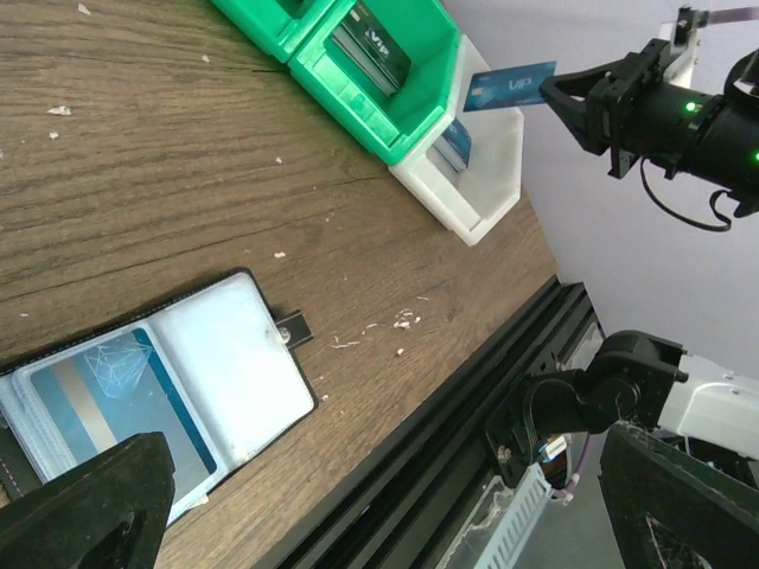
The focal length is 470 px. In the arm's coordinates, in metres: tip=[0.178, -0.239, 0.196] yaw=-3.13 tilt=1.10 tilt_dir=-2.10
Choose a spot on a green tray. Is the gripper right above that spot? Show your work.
Green tray: pixel (386, 123)
Where the gripper would land: (105, 484)
Error right in the image: about 0.137 m
Error up in the image: about 0.282 m
Image right, in the arm's axes = (cos(yaw), sin(yaw)) = (cos(-3.13), sin(-3.13)) = (-1.000, -0.012)
Image up, in the arm's axes = (-sin(yaw), cos(yaw)) = (0.012, -1.000)
Move = error right * image right + error up * image up = 0.137 * (-1.000, -0.012) + 0.282 * (0.012, -1.000) = (-0.134, -0.284) m
Goal = tip + move = (0.178, -0.239) + (-0.134, -0.284) = (0.044, -0.523) m
Length of the move = sqrt((-0.134)^2 + (-0.284)^2) = 0.314 m
Lined up (within 0.02 m)? 0.314 >= 0.02, so no
